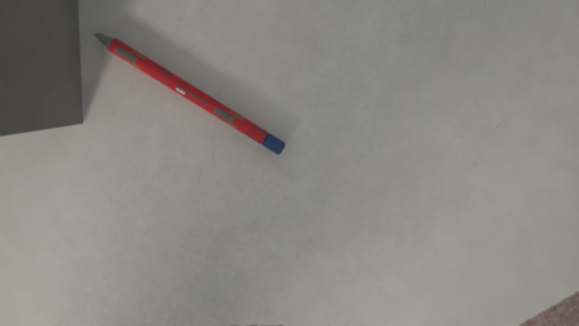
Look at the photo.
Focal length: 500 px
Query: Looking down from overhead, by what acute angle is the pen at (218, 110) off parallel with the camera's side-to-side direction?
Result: 32 degrees
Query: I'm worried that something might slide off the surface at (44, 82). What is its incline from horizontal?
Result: 90 degrees
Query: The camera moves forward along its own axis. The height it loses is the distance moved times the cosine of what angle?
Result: 8 degrees
